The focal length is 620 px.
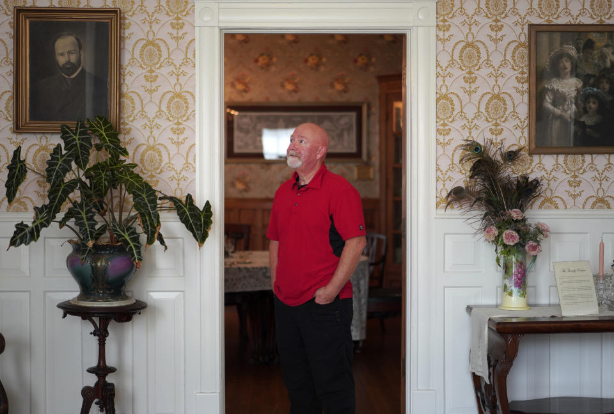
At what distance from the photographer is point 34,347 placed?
3357 mm

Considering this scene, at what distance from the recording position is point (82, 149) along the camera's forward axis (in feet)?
9.77

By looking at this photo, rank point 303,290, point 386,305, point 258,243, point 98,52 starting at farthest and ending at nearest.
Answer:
point 258,243 > point 386,305 > point 98,52 > point 303,290

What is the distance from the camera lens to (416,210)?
339 centimetres

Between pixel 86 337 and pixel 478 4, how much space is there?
2792 millimetres

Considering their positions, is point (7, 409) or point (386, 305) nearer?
point (7, 409)

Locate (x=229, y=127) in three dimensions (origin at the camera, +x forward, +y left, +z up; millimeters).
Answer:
(7148, 889, 908)

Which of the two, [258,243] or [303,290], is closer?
[303,290]

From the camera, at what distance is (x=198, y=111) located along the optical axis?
3367mm

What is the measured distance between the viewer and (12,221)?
334cm

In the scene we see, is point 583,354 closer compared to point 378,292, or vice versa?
point 583,354

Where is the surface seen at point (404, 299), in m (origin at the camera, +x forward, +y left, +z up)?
(3.57, -0.56, -0.53)

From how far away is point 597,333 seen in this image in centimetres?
346

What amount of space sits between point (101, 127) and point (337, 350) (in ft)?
5.09

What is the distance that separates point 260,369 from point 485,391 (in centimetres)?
206

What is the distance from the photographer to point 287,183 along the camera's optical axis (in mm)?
3076

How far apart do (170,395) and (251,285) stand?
1433 mm

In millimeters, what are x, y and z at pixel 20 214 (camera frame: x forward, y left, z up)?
(3334, 1528, -41)

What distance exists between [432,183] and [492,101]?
562mm

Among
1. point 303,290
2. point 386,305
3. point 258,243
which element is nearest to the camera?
point 303,290

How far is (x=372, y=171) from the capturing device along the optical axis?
7082mm

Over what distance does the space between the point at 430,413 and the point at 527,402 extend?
514mm

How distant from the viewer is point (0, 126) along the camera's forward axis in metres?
3.36
